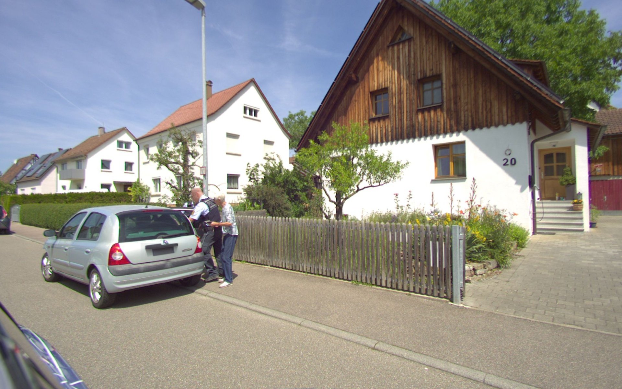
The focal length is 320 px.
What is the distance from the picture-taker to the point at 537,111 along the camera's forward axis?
1144cm

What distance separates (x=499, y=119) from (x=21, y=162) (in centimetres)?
7476

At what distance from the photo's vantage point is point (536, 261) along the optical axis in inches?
274

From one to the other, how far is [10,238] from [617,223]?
87.9 ft

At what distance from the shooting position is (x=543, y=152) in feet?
43.2

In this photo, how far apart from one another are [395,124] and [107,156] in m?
36.8

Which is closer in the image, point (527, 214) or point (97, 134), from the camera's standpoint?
point (527, 214)

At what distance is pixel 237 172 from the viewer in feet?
80.1

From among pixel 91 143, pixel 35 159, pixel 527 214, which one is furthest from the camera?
pixel 35 159

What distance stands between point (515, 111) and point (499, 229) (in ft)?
19.6

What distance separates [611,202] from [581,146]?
12.0m

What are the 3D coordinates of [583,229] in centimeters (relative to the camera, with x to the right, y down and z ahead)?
(904, 114, 1054)

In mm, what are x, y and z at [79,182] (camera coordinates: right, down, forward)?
(-26262, -1193, 37373)

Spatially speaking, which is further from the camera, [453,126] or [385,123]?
[385,123]

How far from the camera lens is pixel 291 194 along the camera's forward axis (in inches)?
640

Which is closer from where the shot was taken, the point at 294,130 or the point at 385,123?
the point at 385,123

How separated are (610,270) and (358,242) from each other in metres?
4.69

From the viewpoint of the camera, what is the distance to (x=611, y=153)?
19689 mm

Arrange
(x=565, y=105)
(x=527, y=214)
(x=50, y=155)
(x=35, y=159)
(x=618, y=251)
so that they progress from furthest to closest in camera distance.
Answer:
(x=35, y=159)
(x=50, y=155)
(x=527, y=214)
(x=565, y=105)
(x=618, y=251)

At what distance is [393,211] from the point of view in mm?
13204

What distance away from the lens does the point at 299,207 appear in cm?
1659

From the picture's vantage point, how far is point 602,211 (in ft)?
43.7

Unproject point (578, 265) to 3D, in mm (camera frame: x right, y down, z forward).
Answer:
(5404, 1379, 6413)
